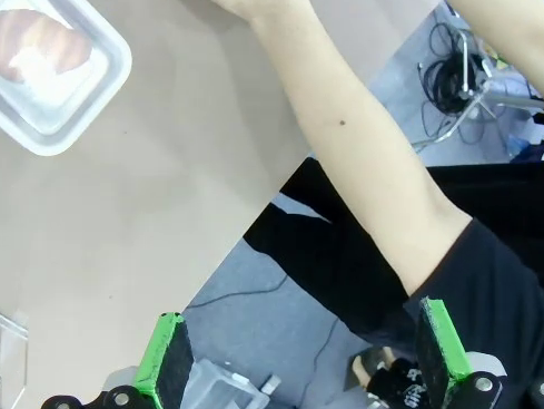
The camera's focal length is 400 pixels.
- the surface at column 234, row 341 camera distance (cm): 174
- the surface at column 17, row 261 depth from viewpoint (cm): 39
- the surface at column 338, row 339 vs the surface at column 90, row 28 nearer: surface at column 90, row 28
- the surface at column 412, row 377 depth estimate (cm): 224
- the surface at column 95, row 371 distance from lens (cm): 47
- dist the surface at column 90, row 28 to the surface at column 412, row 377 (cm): 249
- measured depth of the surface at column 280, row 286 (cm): 179
